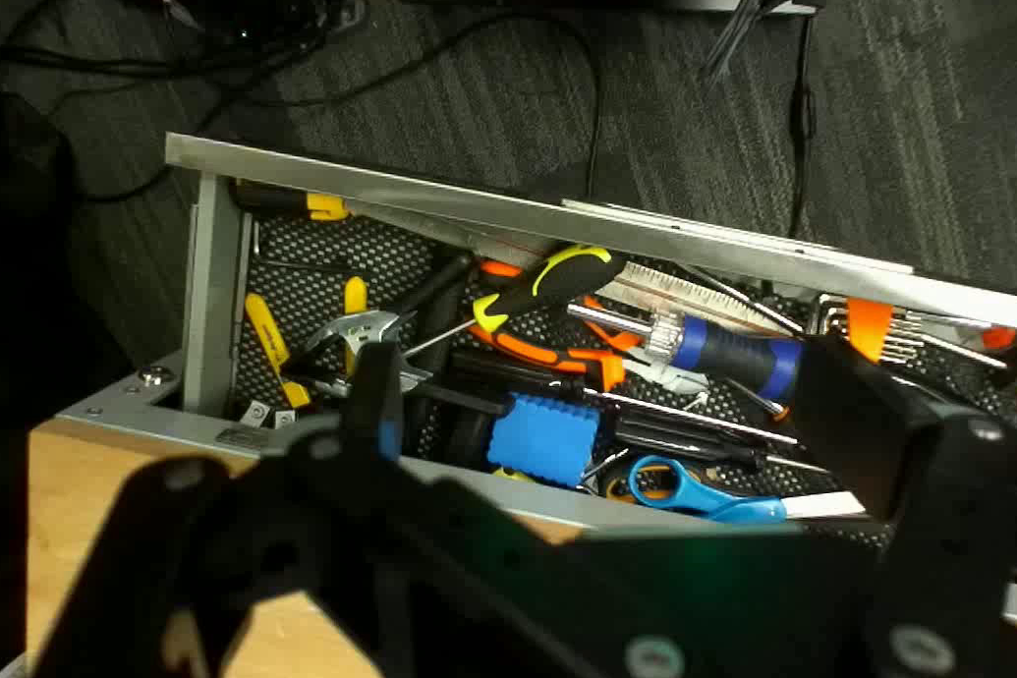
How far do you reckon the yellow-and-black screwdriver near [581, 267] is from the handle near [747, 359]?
about 4.9 inches
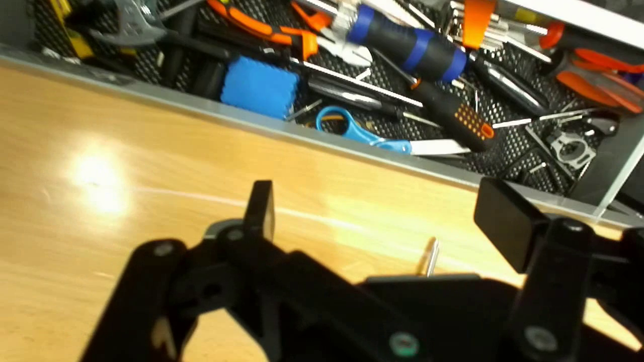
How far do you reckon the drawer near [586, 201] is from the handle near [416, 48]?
about 11.0 inches
